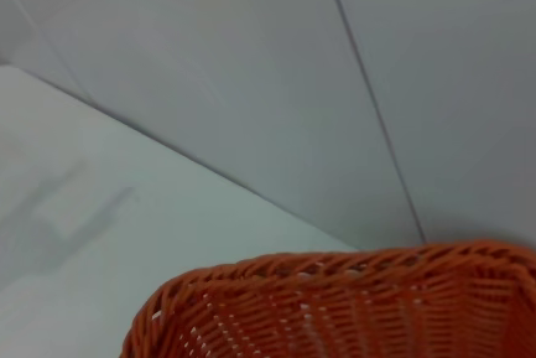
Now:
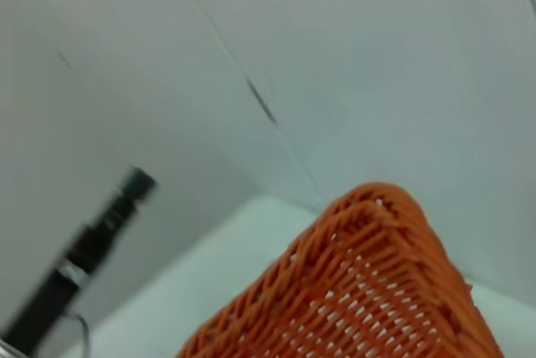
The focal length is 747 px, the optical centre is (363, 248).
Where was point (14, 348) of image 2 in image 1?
out of view
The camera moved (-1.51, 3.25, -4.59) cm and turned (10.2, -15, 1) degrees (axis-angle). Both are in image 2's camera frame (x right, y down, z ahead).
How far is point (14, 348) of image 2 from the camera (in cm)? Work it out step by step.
Same point in image 1: out of view, so can't triangulate
Depth ≈ 43.6 cm
